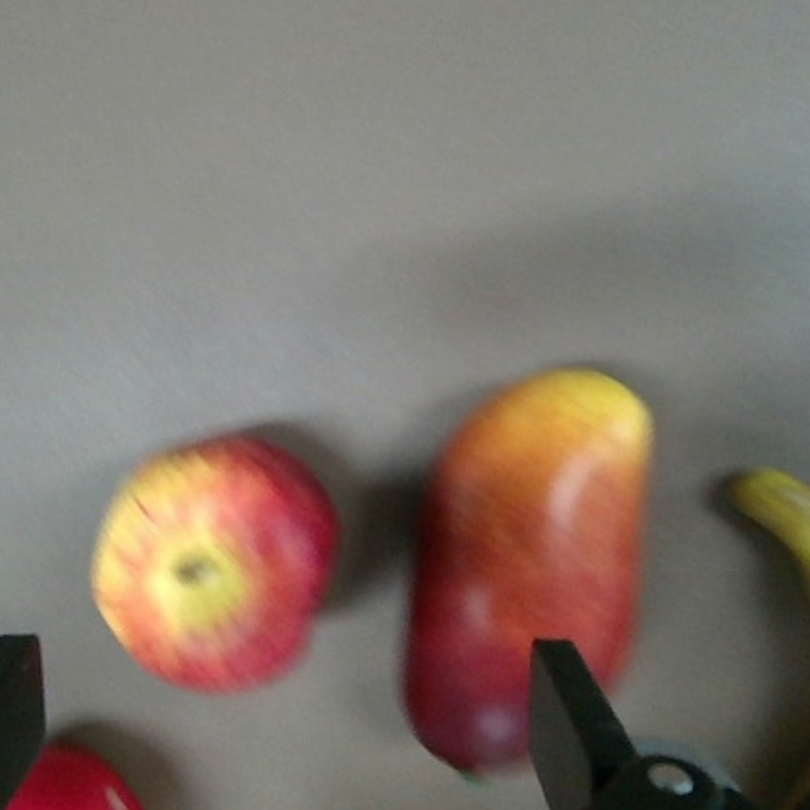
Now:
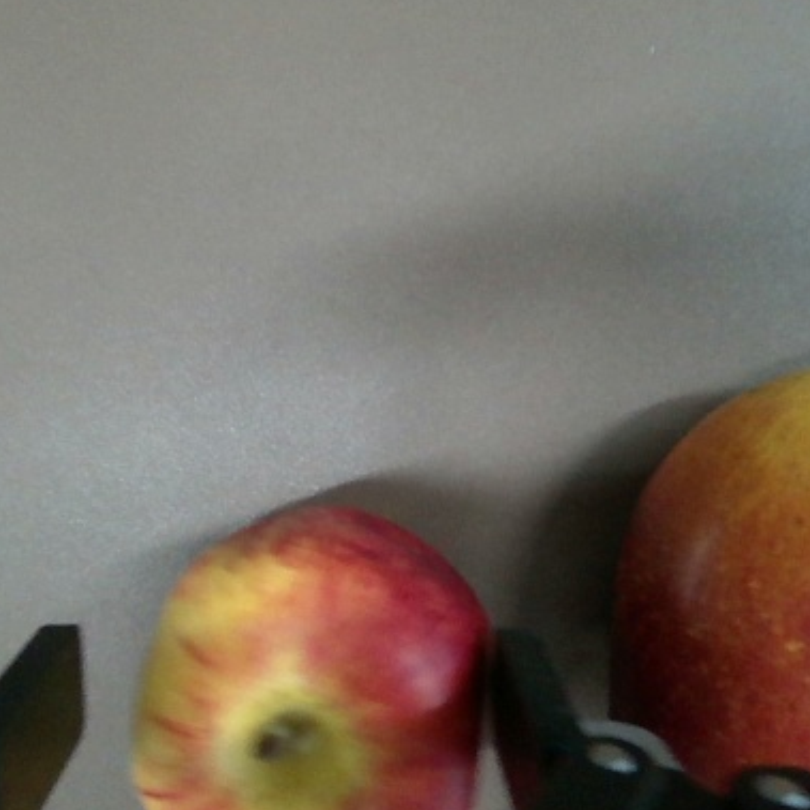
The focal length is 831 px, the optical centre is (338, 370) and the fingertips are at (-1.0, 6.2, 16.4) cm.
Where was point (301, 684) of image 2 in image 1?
[211, 540]
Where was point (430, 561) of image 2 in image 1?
[304, 477]
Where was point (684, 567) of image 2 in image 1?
[456, 491]
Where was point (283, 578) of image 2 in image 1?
[207, 474]
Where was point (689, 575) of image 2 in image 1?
[457, 496]
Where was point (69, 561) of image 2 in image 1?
[52, 460]
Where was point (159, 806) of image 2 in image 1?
[113, 612]
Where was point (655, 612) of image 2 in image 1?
[436, 519]
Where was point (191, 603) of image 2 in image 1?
[144, 485]
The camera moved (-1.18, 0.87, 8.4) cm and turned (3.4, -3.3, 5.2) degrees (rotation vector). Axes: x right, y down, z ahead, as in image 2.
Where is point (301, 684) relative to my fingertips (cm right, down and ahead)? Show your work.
Match in image 1: (211, 540)
Lens distortion: small
With the camera's turn undone = (211, 540) rotated by (-3.4, 3.3, -5.2) degrees = (276, 599)
Disparity in y = 599 - 684 = -85 px
Pixels from centre = 599 - 370 = 229 px
Depth = (focal length * move down - pixels from centre * move ahead) / disparity = (831 * 0.87 - 229 * 8.4) / (-85) = (722.97 - 1923.6) / (-85) = -1200.63 / (-85) = 14.1 cm
Right of the camera = (x - centre x) * depth / focal length = (301 - 338) * 14.1 / 831 = -0.6 cm
Down from the camera = (y - centre y) * depth / focal length = (684 - 370) * 14.1 / 831 = 5.3 cm
From the fingertips = (right, down, depth) - fingertips = (-0.6, 5.3, 14.1) - (-1.0, 6.2, 16.4) = (0.4, -0.9, -2.3) cm
Between the fingers? maybe
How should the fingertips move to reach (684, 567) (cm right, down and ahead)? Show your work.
Match in image 1: (456, 491)
Lens distortion: small
With the camera's turn undone = (456, 491) rotated by (-3.4, 3.3, -5.2) degrees = (520, 530)
Disparity in x = 520 - 684 = -164 px
Pixels from centre = 520 - 338 = 182 px
Depth = (focal length * move right - pixels from centre * move ahead) / disparity = (831 * (-1.18) - 182 * 8.4) / (-164) = (-980.58 - 1528.8) / (-164) = -2509.38 / (-164) = 15.3 cm
Right of the camera = (x - centre x) * depth / focal length = (684 - 338) * 15.3 / 831 = 6.4 cm
Down from the camera = (y - centre y) * depth / focal length = (567 - 370) * 15.3 / 831 = 3.6 cm
From the fingertips = (right, down, depth) - fingertips = (6.4, 3.6, 15.3) - (-1.0, 6.2, 16.4) = (7.4, -2.6, -1.1) cm
Between the fingers? no
